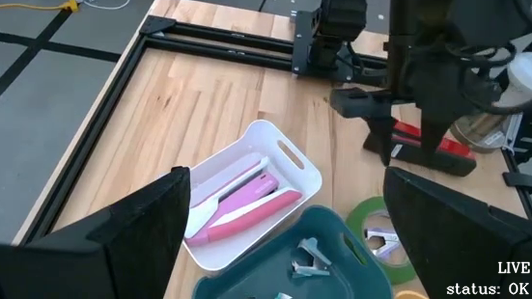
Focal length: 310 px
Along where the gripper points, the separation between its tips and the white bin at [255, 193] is 29.6 cm.
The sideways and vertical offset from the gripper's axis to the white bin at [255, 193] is 2.1 cm to the left and 18.5 cm down.
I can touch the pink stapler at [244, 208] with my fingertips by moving 3.6 cm to the left, 19.7 cm down and 27.5 cm forward.
